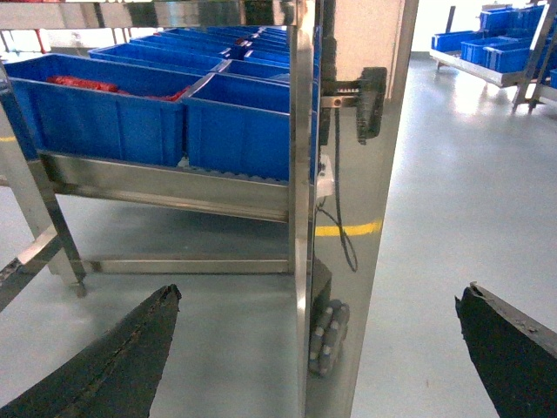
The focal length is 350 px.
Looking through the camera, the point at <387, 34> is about 15cm away.
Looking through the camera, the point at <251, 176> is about 89cm away.
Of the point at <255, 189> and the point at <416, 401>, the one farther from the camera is the point at <255, 189>.
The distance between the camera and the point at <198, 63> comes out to 140cm.
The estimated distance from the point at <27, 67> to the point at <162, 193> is 51cm.
